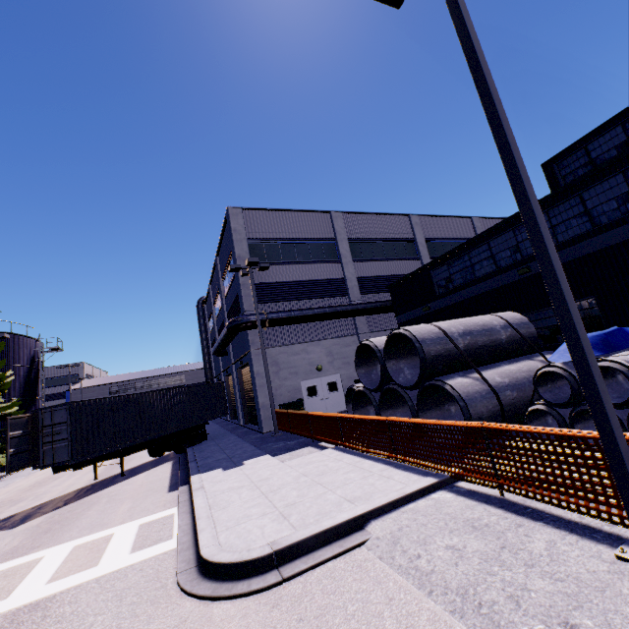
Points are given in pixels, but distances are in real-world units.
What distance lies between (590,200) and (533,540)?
482 inches

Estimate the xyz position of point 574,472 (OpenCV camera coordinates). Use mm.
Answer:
(3726, 2261, 4508)

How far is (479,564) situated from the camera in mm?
4008

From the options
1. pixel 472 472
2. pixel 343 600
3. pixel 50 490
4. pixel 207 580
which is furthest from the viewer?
pixel 50 490

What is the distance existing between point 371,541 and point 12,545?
1005cm

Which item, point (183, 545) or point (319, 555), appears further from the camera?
point (183, 545)

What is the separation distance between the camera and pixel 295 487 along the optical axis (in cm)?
781

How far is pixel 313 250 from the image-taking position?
23.8 meters

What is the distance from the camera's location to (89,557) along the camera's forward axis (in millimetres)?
6812

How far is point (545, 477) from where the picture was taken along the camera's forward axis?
4895mm

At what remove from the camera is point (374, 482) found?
7.14m

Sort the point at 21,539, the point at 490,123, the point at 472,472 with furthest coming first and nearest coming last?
the point at 21,539
the point at 472,472
the point at 490,123

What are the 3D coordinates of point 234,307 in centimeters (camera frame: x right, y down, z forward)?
(-618, -57, 2427)

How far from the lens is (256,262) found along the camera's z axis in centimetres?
1850

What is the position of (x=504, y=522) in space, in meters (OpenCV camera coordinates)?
(2.91, 3.19, 4.82)

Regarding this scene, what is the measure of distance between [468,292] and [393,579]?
1452 centimetres

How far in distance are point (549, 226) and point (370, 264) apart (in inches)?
540

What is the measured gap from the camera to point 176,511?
8641 mm

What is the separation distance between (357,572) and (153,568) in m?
3.93

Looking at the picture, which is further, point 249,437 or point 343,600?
point 249,437

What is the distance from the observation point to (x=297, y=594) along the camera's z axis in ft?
14.2

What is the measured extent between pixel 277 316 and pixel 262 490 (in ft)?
40.7

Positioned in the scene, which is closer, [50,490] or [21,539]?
[21,539]
